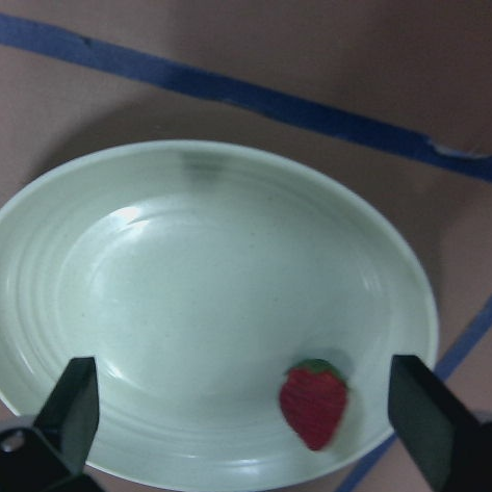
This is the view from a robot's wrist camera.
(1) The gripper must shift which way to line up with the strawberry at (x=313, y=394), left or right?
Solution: Right.
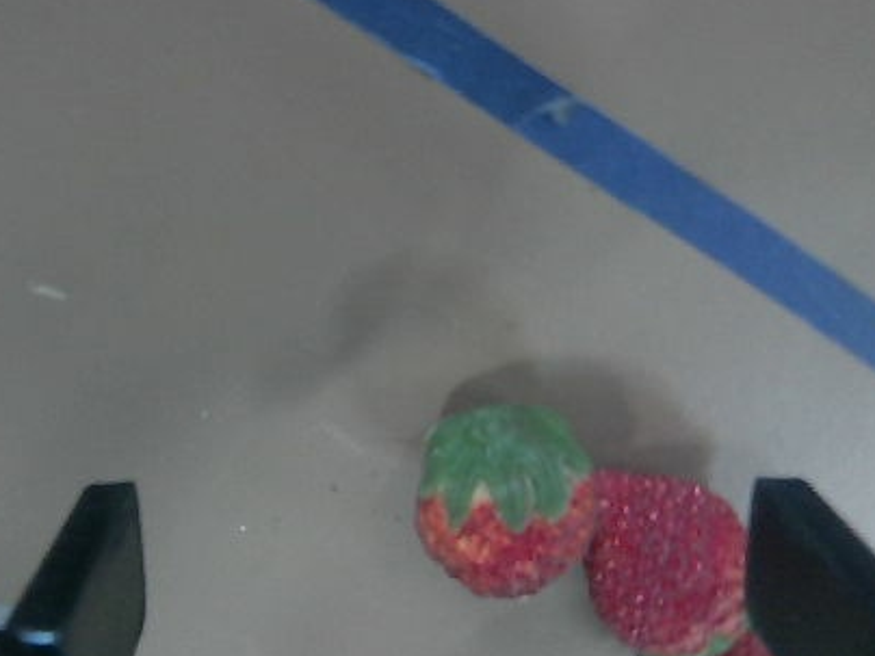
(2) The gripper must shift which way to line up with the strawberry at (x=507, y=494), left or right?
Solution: Right.
